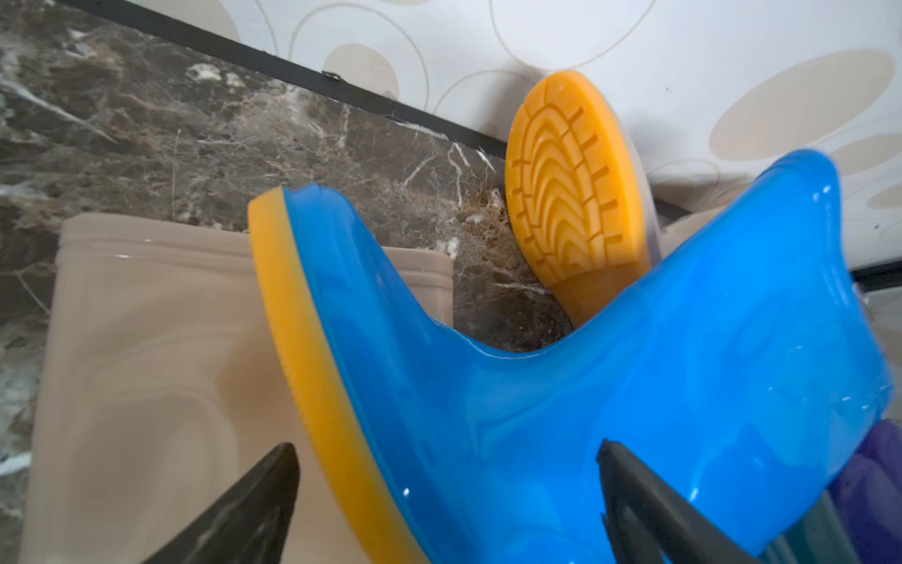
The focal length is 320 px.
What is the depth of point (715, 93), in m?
0.248
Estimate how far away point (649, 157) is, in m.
0.311
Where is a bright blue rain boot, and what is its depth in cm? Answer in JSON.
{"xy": [728, 371], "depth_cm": 14.9}
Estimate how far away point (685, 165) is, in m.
0.318
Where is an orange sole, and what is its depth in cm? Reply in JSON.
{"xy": [571, 183], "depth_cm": 18.8}
